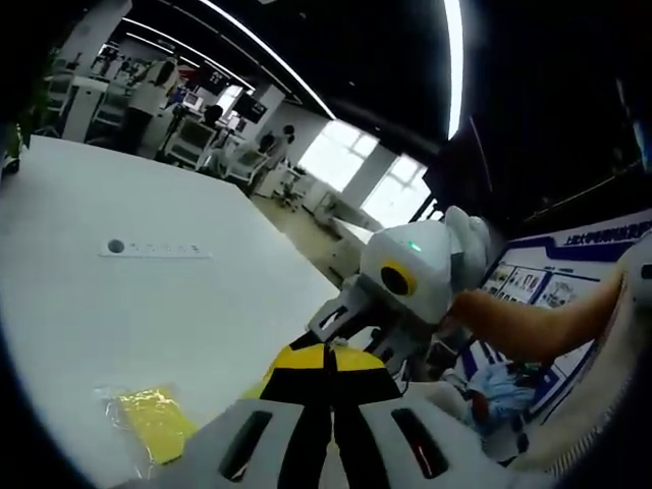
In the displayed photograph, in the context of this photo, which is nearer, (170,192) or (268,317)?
(268,317)

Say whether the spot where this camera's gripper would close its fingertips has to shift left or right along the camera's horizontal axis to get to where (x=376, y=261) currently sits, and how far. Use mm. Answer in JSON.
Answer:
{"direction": "right", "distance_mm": 33}

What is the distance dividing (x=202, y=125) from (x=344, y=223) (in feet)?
6.561

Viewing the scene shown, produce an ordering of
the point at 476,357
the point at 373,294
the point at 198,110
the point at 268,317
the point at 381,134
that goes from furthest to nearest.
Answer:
1. the point at 381,134
2. the point at 198,110
3. the point at 476,357
4. the point at 268,317
5. the point at 373,294

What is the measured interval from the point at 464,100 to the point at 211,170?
3465mm

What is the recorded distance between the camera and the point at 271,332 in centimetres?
41.9

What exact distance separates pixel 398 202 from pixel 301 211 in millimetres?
2357

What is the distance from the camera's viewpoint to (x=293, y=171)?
14.940 feet

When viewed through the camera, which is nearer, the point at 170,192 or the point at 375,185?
the point at 170,192

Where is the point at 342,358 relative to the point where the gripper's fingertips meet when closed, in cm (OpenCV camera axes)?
(0.9, 0.2, -3.4)

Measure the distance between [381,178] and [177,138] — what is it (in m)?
4.330

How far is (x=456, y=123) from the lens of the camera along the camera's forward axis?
191.3cm

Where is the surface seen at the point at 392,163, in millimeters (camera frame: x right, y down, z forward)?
(1526, -1964, 4806)

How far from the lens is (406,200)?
4.676 metres

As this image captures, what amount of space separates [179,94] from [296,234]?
3.843m

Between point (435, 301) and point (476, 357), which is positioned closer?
point (435, 301)

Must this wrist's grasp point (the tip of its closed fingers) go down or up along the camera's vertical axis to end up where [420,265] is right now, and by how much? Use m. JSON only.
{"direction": "up", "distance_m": 0.039}

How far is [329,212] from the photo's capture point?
5193 mm

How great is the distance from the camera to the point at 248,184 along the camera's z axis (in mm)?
3084

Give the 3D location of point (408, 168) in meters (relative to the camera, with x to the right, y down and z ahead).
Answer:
(1.866, -1.811, 4.675)

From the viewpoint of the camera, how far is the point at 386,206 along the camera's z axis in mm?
4853

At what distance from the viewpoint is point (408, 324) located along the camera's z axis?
15.1 centimetres

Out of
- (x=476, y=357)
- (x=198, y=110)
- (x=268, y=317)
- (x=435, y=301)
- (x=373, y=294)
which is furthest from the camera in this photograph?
(x=198, y=110)

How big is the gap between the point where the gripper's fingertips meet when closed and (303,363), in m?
0.042

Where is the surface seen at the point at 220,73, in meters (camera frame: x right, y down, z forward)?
(-1.608, -2.520, 2.115)

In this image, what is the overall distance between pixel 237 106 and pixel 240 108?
0.070 m

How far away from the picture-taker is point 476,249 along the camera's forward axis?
0.368ft
